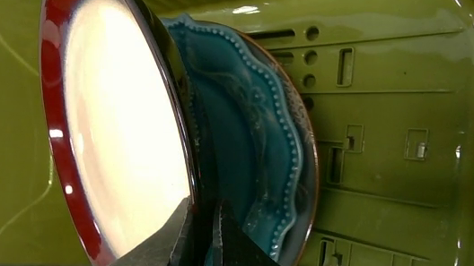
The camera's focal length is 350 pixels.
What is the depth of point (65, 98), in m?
0.258
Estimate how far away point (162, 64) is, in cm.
12.1
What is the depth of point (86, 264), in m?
0.345
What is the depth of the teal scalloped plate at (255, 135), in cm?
20.3
